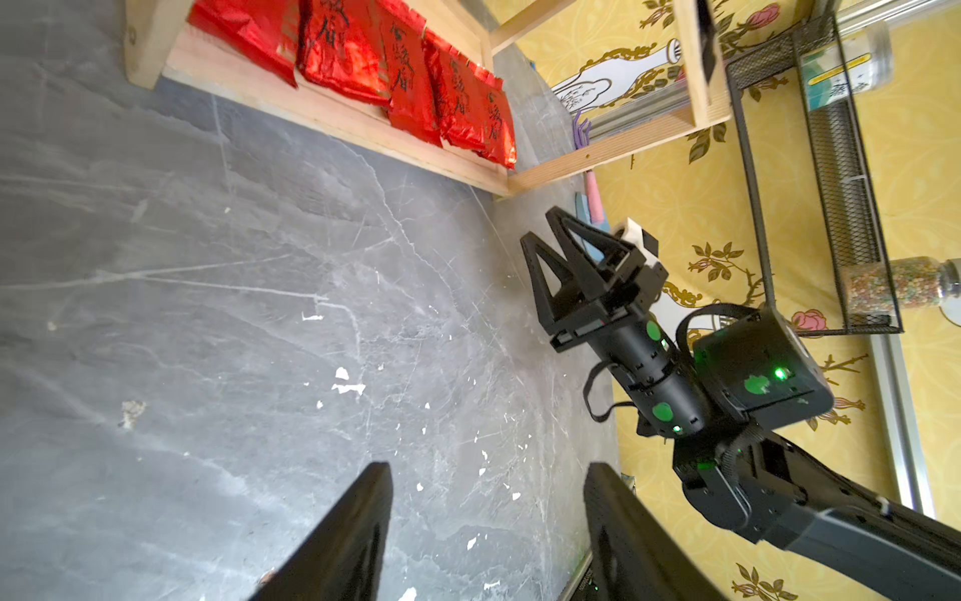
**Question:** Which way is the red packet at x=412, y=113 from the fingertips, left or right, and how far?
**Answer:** Left: 5.2 cm

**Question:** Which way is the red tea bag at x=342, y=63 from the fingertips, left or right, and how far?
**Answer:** Left: 8.5 cm

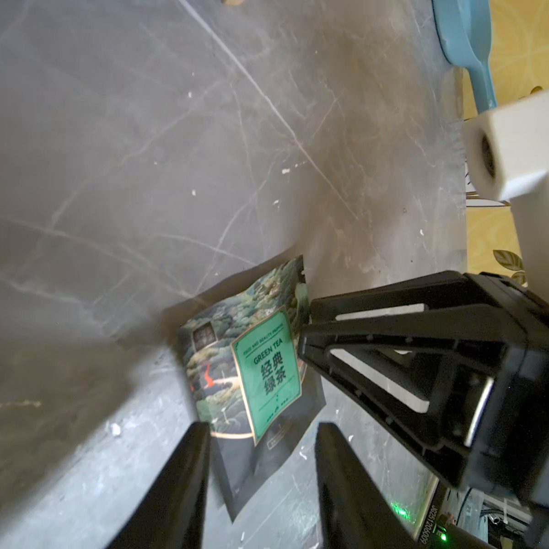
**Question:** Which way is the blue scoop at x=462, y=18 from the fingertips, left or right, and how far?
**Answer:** Right: 20.3 cm

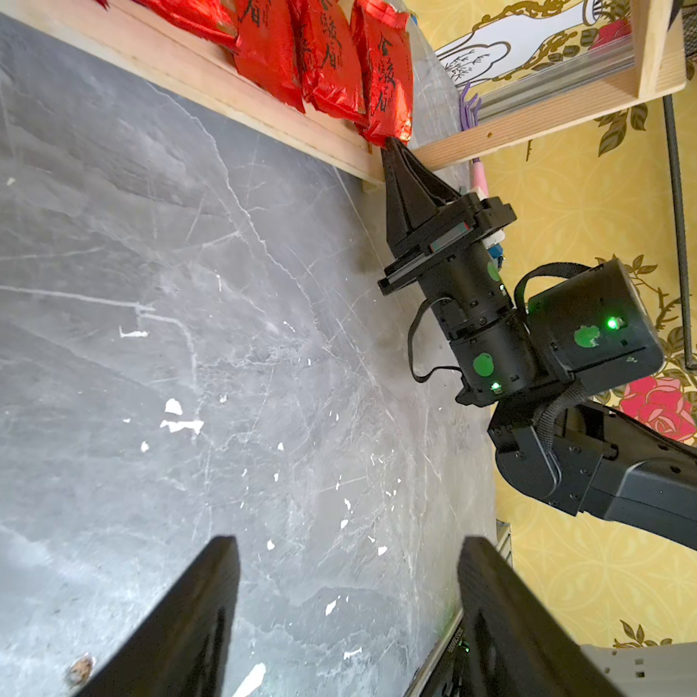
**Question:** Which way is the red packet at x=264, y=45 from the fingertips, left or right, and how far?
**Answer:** Left: 4.2 cm

